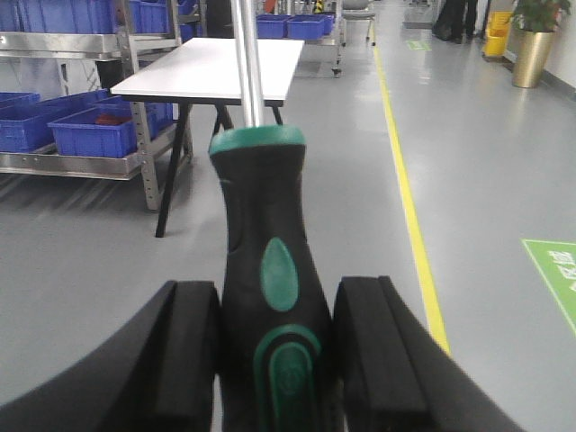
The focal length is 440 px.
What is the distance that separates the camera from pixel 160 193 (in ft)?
7.59

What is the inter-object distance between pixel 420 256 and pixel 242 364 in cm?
193.1

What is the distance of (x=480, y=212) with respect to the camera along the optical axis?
7.316 ft

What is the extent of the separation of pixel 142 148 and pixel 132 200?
400 millimetres

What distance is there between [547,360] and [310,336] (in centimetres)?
166.6

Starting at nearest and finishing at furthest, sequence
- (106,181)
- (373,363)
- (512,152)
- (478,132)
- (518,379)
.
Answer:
(373,363)
(518,379)
(106,181)
(512,152)
(478,132)

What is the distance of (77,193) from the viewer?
239.0 centimetres

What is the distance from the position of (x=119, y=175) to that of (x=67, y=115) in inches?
23.74

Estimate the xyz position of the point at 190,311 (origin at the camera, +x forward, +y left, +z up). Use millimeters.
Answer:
(97, 19, -25)

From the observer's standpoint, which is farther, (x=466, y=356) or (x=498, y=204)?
(x=498, y=204)

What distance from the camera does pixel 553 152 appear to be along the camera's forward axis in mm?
2892

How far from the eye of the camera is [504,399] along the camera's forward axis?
1311 mm

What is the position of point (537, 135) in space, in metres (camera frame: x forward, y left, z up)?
(3.152, -1.820, 0.430)

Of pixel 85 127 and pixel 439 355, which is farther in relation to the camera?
pixel 85 127

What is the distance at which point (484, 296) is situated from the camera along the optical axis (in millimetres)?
1701

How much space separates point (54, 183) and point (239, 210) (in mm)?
2688

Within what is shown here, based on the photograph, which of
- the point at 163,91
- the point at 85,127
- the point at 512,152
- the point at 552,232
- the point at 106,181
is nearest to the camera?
the point at 163,91

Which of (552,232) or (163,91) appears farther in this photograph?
(552,232)

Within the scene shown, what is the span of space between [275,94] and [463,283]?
3.407ft

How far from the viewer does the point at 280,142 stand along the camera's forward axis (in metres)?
0.11

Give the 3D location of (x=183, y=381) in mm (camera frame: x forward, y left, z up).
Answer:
(79, 17, -33)

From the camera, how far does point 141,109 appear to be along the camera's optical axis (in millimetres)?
1965

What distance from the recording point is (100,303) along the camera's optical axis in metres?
1.66
